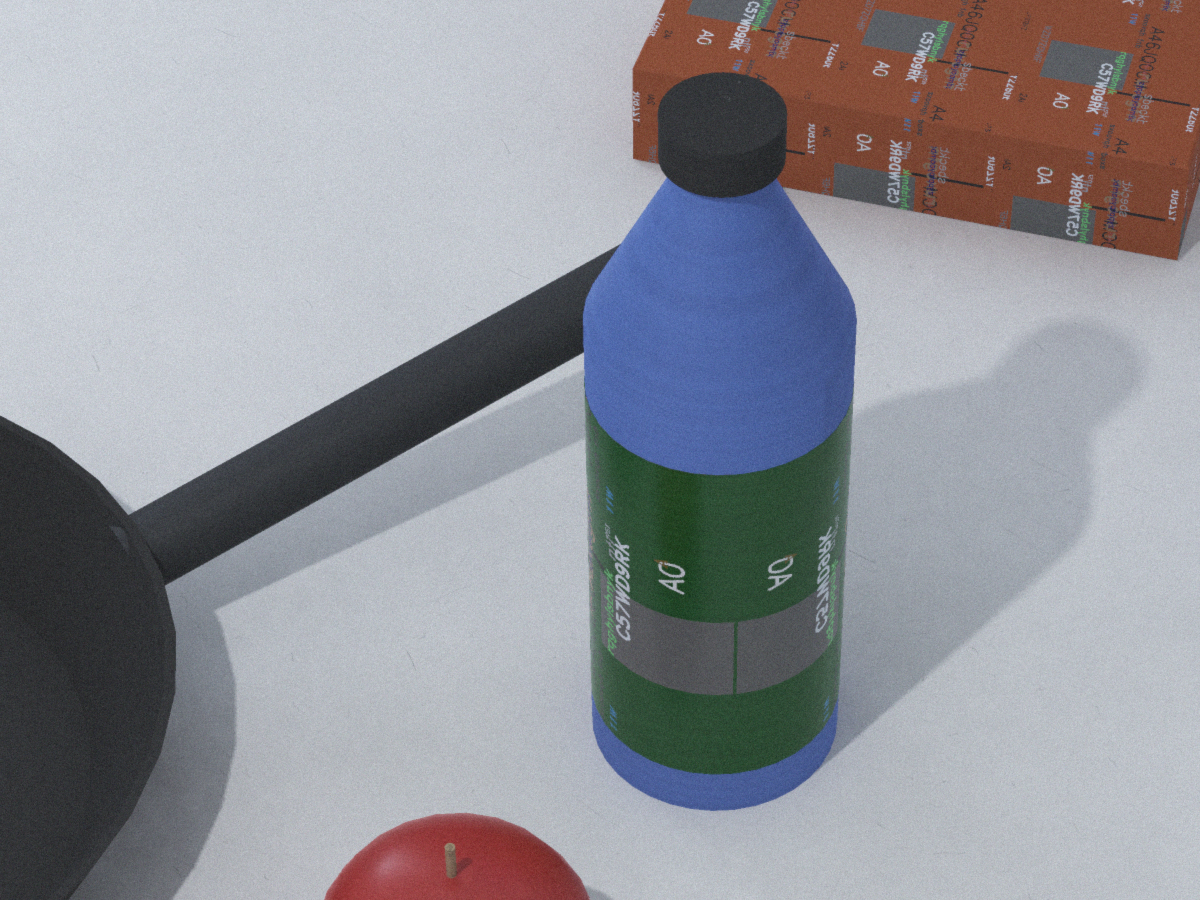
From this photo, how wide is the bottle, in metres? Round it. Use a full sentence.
Width-wise, the bottle comes in at 0.07 metres.
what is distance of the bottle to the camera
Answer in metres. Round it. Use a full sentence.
In this image, the depth of the bottle is roughly 0.88 metres.
